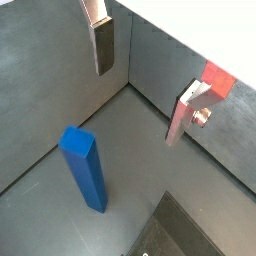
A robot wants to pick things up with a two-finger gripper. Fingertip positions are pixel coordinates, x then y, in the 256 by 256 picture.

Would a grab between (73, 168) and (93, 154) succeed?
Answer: No

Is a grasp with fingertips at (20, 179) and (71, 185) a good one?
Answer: No

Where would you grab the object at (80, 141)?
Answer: [[57, 183], [107, 141]]

